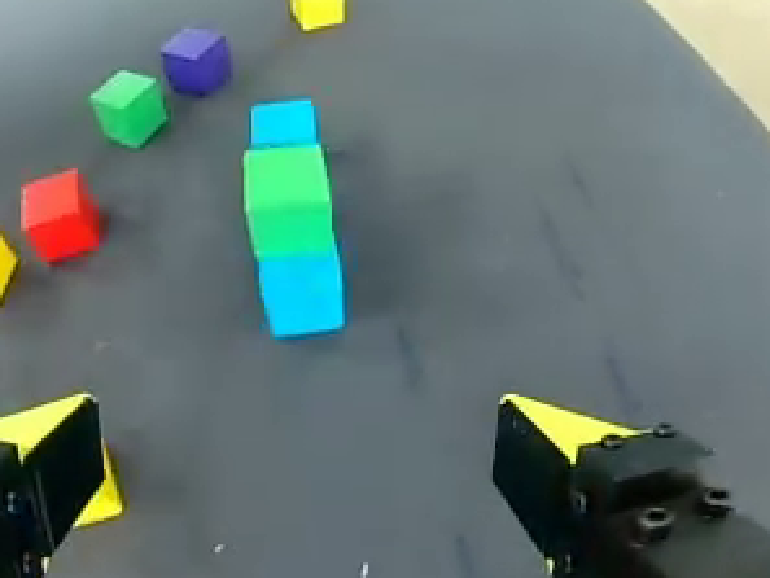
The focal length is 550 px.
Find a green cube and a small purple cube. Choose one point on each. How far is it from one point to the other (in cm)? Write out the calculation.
Green cube: at (130, 107), depth ≈ 28.7 cm
Small purple cube: at (200, 55), depth ≈ 31.1 cm
Difference in the image plane ≈ 4.9 cm
Depth difference = 31.1 - 28.7 = 2.4 cm
Total distance = sqrt(difference in the image plane^2 + depth difference^2) = sqrt(4.9^2 + 2.4^2) = 5.5 cm
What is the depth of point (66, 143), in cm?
31.3
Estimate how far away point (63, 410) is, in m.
0.090
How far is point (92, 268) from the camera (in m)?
0.249
